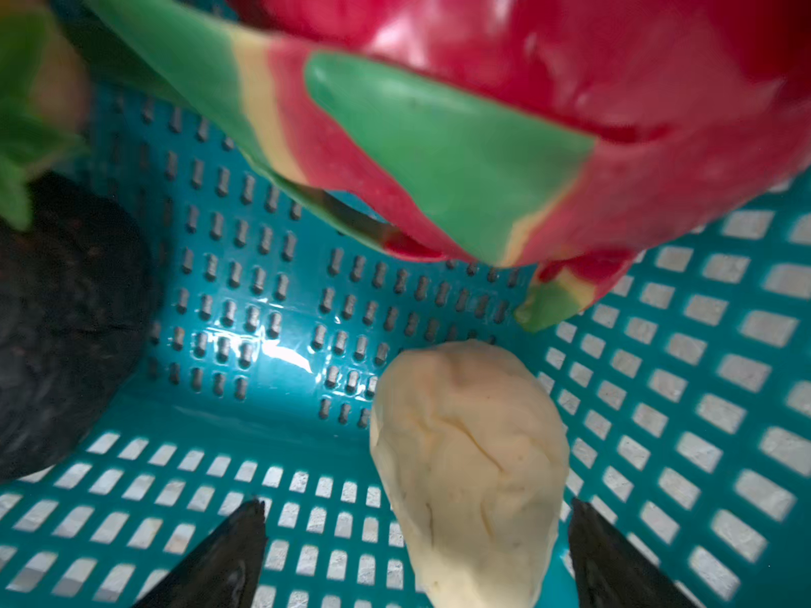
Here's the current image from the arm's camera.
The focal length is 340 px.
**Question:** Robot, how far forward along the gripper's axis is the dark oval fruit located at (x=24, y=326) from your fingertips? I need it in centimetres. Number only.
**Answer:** 1.4

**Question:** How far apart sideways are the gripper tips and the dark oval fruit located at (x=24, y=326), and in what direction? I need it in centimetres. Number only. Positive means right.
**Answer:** -10.2

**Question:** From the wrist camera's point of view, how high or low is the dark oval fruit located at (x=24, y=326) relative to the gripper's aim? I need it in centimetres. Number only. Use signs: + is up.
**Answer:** 4.7

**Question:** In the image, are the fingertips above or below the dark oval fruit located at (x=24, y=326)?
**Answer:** below

